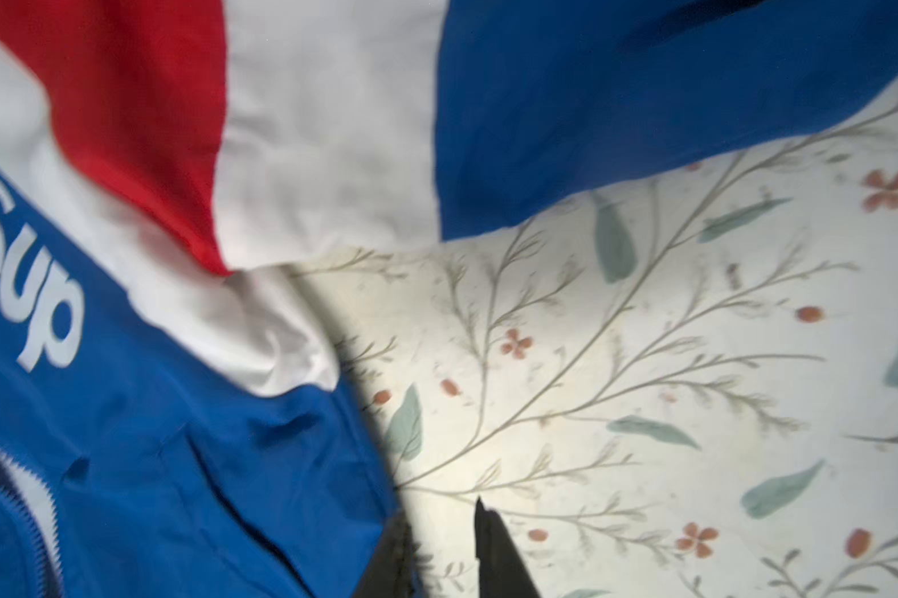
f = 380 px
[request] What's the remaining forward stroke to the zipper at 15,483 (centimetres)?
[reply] 8.3 cm
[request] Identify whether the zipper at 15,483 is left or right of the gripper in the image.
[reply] left
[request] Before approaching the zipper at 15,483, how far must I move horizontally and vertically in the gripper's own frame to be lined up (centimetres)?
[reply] 23.7 cm to the left; 8.0 cm down
